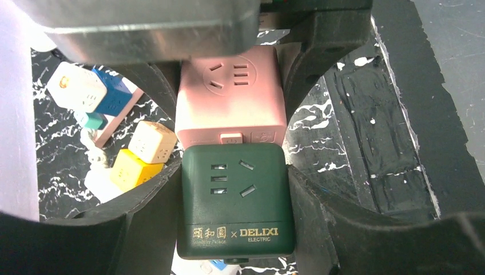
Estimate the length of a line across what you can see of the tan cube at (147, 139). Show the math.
Real span ≈ 7.2 cm
Edge pixels: (134, 133), (171, 152)
Span in the image = √((171 - 134)² + (152 - 133)²) = 42 px
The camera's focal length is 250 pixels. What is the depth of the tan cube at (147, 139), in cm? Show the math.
Depth = focal length × real span / span in the image = 250 × 7.2 / 42 = 42.9 cm
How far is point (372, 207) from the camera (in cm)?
33.9
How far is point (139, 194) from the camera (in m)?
0.095
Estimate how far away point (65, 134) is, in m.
0.589
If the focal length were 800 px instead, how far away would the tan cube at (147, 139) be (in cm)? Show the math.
Depth = focal length × real span / span in the image = 800 × 7.2 / 42 = 137.1 cm
